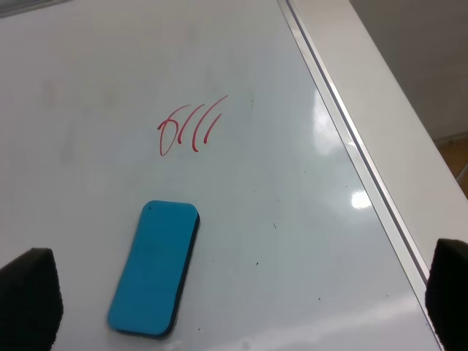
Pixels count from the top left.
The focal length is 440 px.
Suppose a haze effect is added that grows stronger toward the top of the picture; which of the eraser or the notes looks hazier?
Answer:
the notes
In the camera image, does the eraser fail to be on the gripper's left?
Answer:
no
